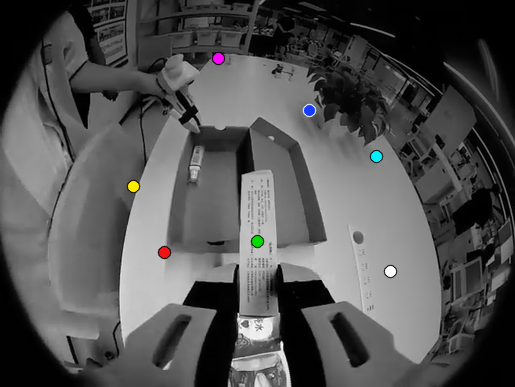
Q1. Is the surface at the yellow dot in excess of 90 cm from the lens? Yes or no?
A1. no

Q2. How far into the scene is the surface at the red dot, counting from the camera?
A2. about 29.6 cm

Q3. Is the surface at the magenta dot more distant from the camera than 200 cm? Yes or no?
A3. no

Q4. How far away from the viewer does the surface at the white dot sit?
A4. about 35.7 cm

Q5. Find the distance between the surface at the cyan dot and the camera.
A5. about 65.8 cm

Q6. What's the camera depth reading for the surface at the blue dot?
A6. about 73.2 cm

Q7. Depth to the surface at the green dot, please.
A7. about 11.9 cm

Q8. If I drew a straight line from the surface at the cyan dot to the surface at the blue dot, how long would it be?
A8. about 39.5 cm

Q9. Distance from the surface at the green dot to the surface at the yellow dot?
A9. about 42.5 cm

